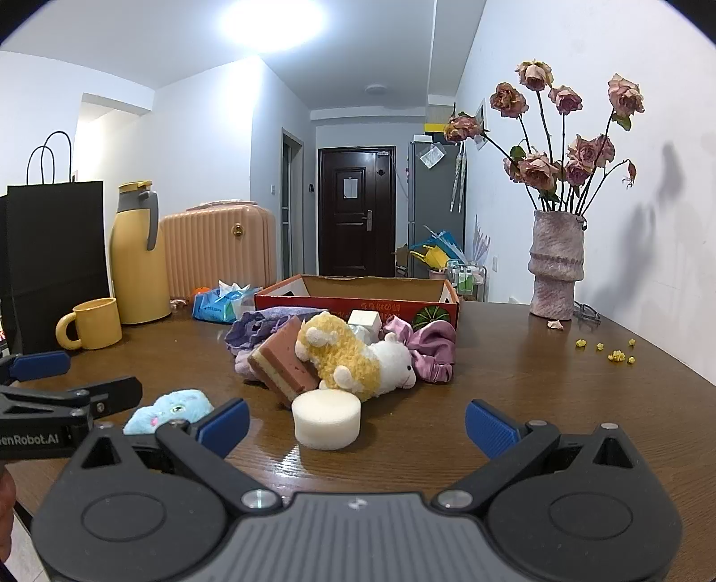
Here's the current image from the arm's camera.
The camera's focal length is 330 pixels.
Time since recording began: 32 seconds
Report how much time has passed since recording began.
32 seconds have passed since recording began.
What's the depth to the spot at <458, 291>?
216.3 centimetres
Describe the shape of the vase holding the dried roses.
The vase is roughly cylindrical, with a bulging band around its middle.
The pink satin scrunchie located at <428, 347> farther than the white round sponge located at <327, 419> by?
13.2 centimetres
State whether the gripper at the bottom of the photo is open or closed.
The gripper is open.
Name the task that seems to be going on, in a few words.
Picking up items from a table
